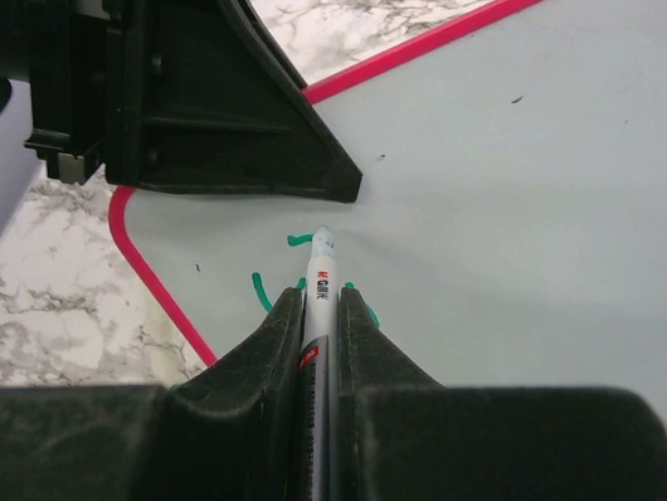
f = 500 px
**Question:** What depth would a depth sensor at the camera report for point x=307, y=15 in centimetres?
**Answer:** 56.8

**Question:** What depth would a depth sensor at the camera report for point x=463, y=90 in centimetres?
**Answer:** 17.0

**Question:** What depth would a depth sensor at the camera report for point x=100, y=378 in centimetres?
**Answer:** 46.0

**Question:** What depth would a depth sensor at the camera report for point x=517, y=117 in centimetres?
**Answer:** 17.5

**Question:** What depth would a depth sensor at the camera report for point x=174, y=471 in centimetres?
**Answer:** 4.2

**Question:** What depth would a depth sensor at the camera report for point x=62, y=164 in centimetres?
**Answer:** 14.2

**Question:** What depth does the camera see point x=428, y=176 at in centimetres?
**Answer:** 18.7

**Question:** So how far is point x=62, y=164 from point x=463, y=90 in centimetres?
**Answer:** 13.0

